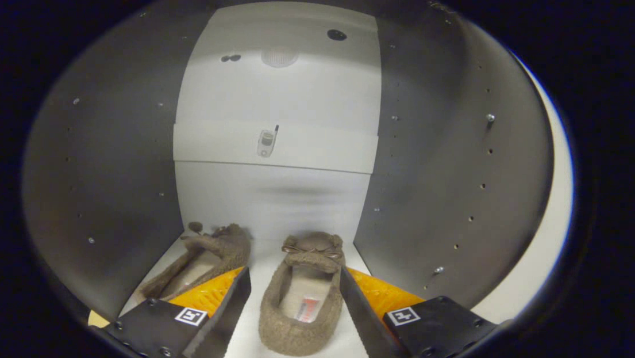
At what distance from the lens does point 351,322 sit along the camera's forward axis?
0.513 feet

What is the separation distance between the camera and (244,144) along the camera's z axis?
10.71 inches

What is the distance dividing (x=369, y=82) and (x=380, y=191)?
21.6 cm

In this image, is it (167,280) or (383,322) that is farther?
(167,280)

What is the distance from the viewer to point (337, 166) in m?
0.304

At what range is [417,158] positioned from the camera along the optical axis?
0.662 ft

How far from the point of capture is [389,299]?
82mm

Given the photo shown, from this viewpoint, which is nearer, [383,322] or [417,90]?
[383,322]

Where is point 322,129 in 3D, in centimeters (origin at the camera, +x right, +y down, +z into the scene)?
(0.8, -8.9, 28.7)

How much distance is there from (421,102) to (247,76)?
25.7cm

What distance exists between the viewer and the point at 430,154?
18.0 cm

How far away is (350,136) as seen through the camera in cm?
29.6

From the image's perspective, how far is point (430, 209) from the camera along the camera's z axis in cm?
17.1

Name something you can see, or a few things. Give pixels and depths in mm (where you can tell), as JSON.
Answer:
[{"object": "small metal fitting", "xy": [267, 142], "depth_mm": 277}, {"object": "open shoe cabinet", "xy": [114, 170]}, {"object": "white back panel", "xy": [274, 113], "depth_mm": 270}, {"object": "white shelf", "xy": [265, 258], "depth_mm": 272}]

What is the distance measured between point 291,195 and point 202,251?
17.1 centimetres

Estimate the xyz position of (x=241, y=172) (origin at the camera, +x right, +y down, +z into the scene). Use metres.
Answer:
(-0.121, -0.014, 0.282)

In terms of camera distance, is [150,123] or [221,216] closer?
[150,123]

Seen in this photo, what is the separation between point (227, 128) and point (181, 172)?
0.120m
